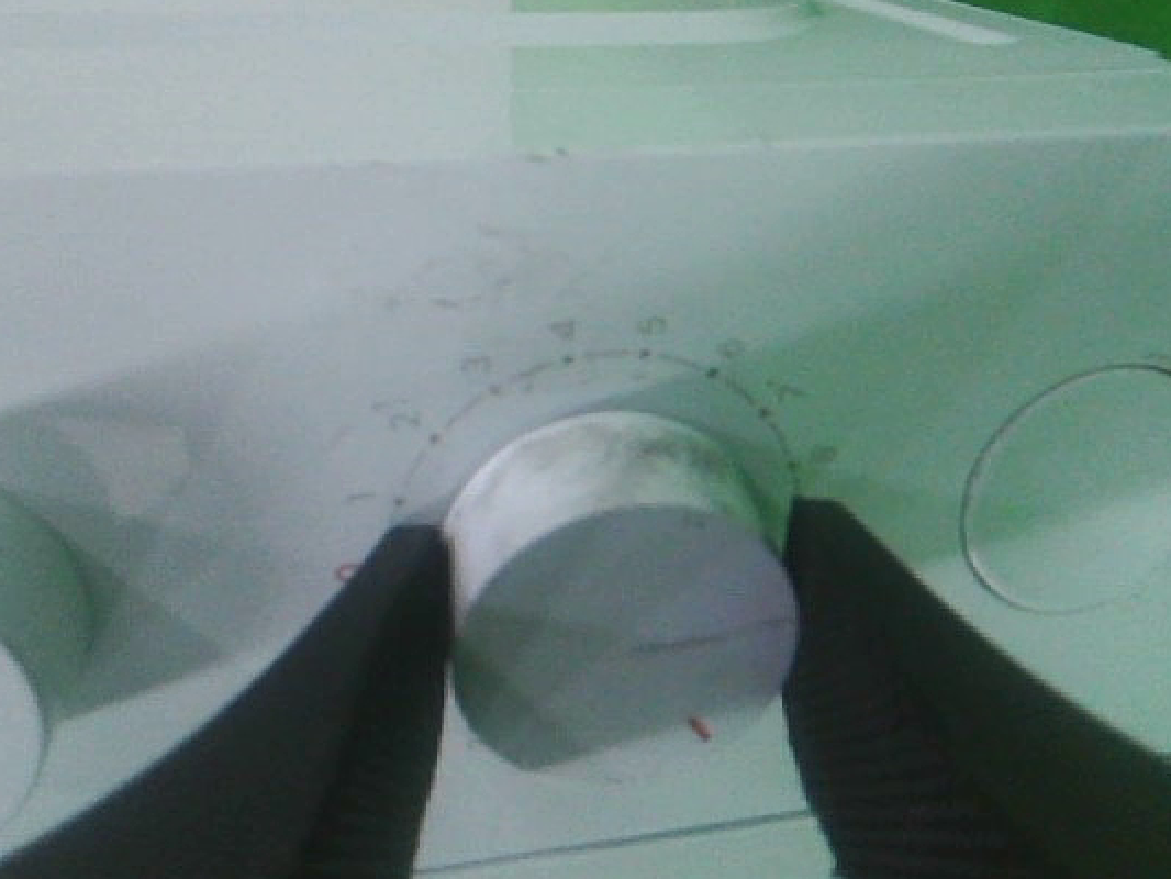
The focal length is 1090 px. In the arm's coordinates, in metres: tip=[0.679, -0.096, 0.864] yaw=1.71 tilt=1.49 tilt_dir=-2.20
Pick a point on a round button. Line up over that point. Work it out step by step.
Round button: pixel (1093, 488)
Going straight down, the gripper lands at: (590, 601)
Offset right in the picture ~ 0.001 m
Offset up in the picture ~ 0.014 m
Picture right, in the arm's axes = (cos(yaw), sin(yaw)) = (cos(1.71), sin(1.71)) = (-0.139, 0.990)
Picture up, in the arm's axes = (-sin(yaw), cos(yaw)) = (-0.990, -0.139)
Move = offset right * picture right + offset up * picture up = 0.001 * (-0.139, 0.990) + 0.014 * (-0.990, -0.139) = (-0.014, -0.001) m
New position = tip + move = (0.679, -0.096) + (-0.014, -0.001) = (0.665, -0.097) m
Distance to move = sqrt((-0.014)**2 + (-0.001)**2) = 0.014 m
Lined up already (within 0.02 m)? 0.014 < 0.02, so yes
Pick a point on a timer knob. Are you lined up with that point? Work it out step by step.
Timer knob: pixel (618, 585)
Going straight down, the gripper lands at: (590, 601)
Offset right in the picture ~ 0.015 m
Offset up in the picture ~ -0.001 m
Picture right, in the arm's axes = (cos(yaw), sin(yaw)) = (cos(1.71), sin(1.71)) = (-0.139, 0.990)
Picture up, in the arm's axes = (-sin(yaw), cos(yaw)) = (-0.990, -0.139)
Move = offset right * picture right + offset up * picture up = 0.015 * (-0.139, 0.990) + (-0.001) * (-0.990, -0.139) = (-0.001, 0.015) m
New position = tip + move = (0.679, -0.096) + (-0.001, 0.015) = (0.678, -0.081) m
Distance to move = sqrt((-0.001)**2 + 0.015**2) = 0.015 m
Lined up (within 0.02 m)? 0.015 < 0.02, so yes
